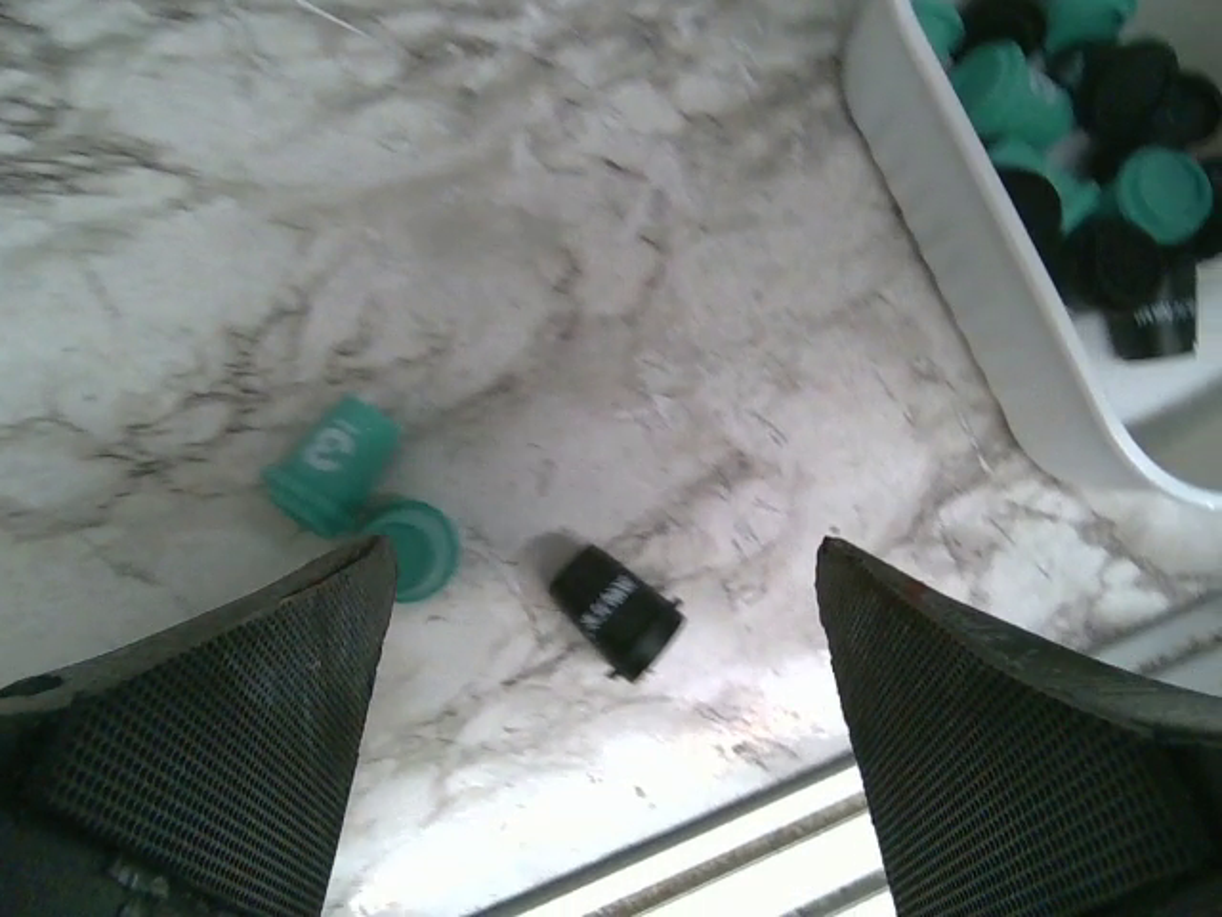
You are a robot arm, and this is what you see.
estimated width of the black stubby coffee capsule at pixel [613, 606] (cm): 3
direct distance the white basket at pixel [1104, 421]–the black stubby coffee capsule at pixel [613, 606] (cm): 17
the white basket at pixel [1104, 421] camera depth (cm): 24
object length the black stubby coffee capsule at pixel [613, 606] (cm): 4
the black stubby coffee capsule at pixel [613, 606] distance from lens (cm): 25
